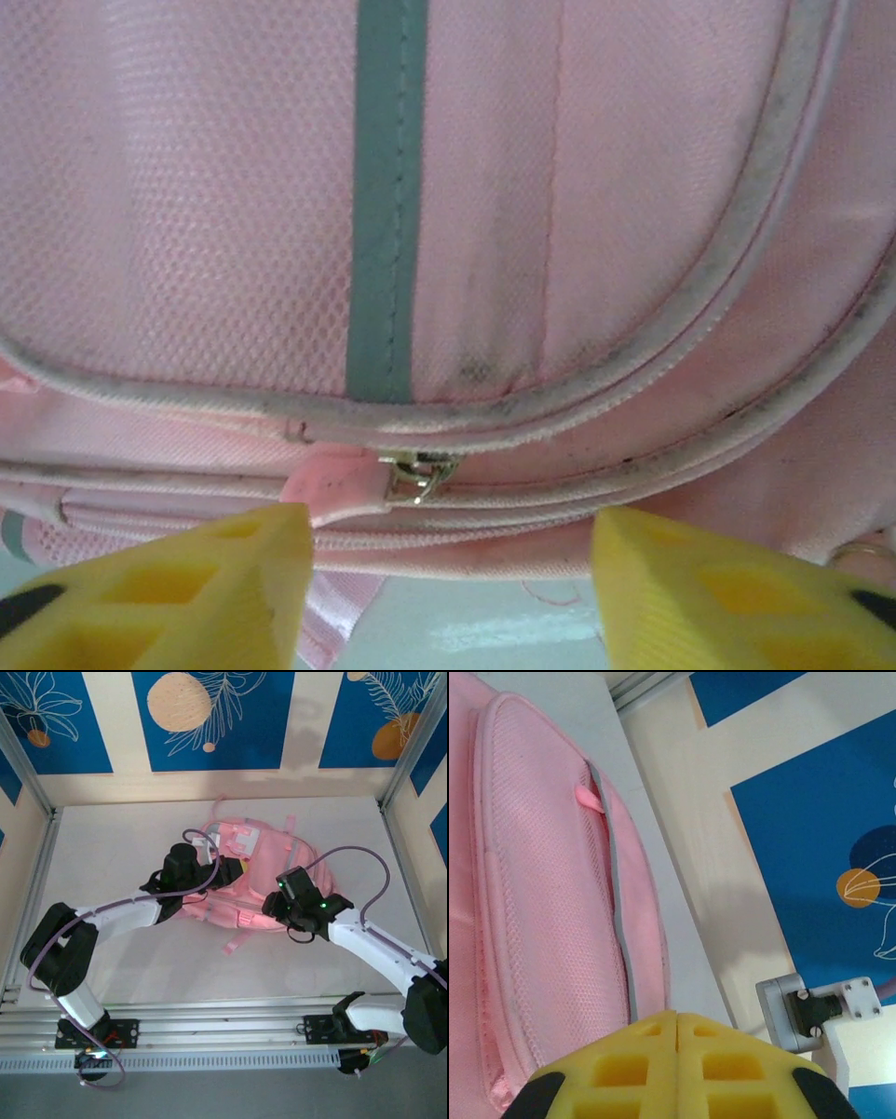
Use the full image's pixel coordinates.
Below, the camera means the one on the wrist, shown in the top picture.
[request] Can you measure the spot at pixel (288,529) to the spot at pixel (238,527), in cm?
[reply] 0.7 cm
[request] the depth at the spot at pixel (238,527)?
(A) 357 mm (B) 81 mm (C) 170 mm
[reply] B
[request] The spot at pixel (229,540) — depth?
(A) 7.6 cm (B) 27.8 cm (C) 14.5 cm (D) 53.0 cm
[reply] A
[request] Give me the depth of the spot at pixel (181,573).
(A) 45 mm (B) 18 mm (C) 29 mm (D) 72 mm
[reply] D
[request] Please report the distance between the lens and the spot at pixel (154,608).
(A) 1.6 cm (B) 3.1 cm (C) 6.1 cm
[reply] C
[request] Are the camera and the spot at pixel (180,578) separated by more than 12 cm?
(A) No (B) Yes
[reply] A
